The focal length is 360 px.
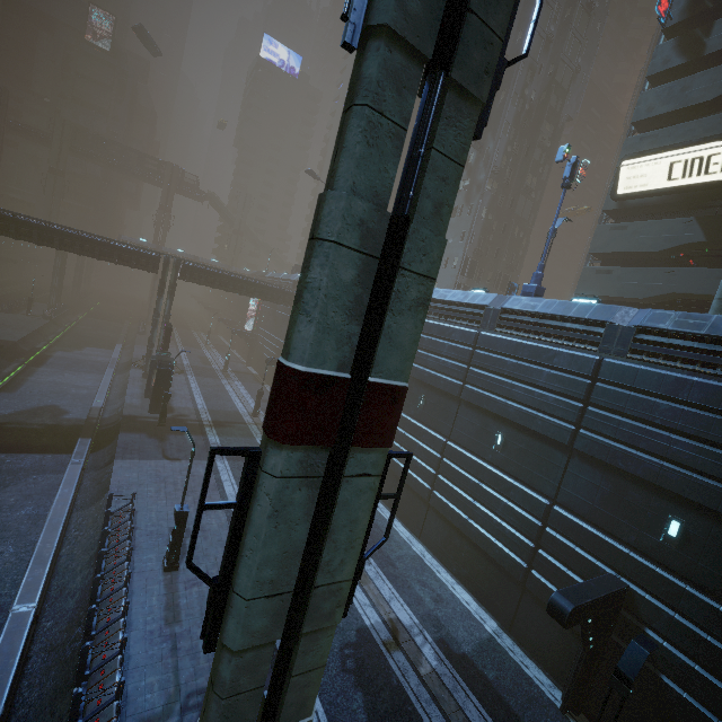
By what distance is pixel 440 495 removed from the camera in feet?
62.5

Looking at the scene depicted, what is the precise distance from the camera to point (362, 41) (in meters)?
4.78

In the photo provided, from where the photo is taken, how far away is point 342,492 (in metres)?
5.87

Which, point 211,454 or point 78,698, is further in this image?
point 78,698

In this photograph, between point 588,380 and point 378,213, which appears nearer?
point 378,213

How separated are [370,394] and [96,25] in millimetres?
107830

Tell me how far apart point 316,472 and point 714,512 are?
1238cm

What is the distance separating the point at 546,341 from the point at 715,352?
5.96 metres

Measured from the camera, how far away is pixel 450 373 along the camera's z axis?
19703 mm

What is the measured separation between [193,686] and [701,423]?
16.6 meters

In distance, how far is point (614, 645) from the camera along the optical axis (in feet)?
38.9

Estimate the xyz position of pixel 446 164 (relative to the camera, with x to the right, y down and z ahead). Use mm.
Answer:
(1284, -2967, 5441)

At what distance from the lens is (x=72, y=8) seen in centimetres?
6931

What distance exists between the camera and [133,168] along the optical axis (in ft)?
222

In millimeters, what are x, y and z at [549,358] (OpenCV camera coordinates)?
(7937, -118, 15164)

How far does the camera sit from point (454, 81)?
5.18 meters

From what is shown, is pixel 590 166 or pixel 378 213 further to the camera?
pixel 590 166

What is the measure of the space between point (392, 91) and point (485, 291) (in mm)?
17836

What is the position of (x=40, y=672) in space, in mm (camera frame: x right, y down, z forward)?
(-9141, 8884, 10281)

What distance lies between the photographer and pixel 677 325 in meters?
12.3

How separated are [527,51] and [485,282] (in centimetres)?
4070

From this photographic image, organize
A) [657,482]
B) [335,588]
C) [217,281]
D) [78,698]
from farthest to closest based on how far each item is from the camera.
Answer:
1. [217,281]
2. [657,482]
3. [78,698]
4. [335,588]

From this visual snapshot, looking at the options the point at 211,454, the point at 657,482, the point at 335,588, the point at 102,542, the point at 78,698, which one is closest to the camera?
the point at 211,454
